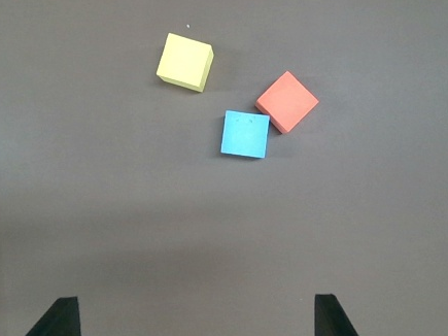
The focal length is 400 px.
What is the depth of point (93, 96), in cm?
61.7
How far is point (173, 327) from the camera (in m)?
0.618
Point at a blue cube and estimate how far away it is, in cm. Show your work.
Pixel: (245, 129)
Edges: (224, 131), (267, 137)
Size in pixels = sqrt((267 - 224)^2 + (137 - 131)^2) = 43 px
Actual size ≈ 6.0 cm
Distance = focal length * actual size / size in pixels = 400 * 6.0 / 43 = 55.8 cm
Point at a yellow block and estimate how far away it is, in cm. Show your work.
Pixel: (185, 62)
Edges: (162, 55), (208, 69)
Size in pixels = sqrt((208 - 162)^2 + (69 - 55)^2) = 48 px
Actual size ≈ 6.6 cm
Distance = focal length * actual size / size in pixels = 400 * 6.6 / 48 = 55.0 cm
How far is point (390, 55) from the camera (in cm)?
59.8
